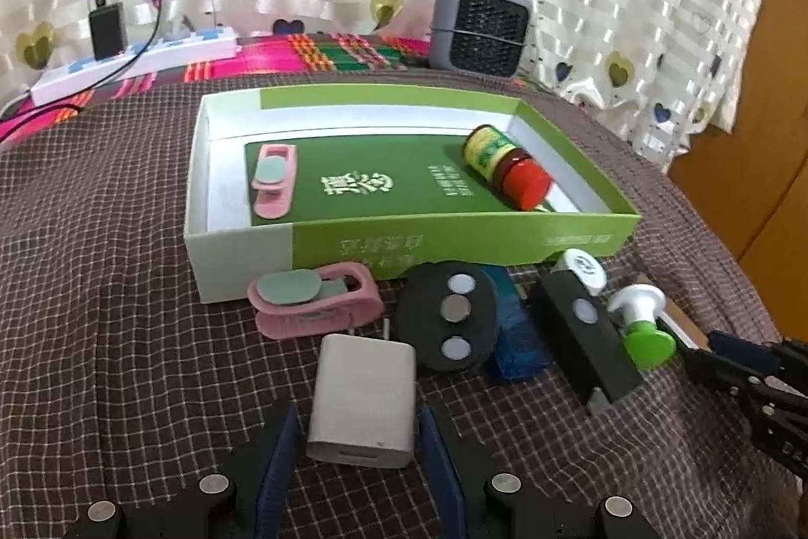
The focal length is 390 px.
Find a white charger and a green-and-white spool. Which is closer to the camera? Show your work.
White charger: pixel (363, 405), depth ≈ 11.4 cm
Green-and-white spool: pixel (642, 323), depth ≈ 14.4 cm
Compare the depths: 11.4 < 14.4
Closer to the camera: white charger
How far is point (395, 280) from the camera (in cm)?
16.7
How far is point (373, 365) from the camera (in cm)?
12.4
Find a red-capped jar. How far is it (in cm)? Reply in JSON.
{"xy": [507, 167], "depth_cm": 19.5}
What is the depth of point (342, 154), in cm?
22.4
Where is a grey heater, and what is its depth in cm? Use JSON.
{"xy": [482, 32], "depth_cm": 32.1}
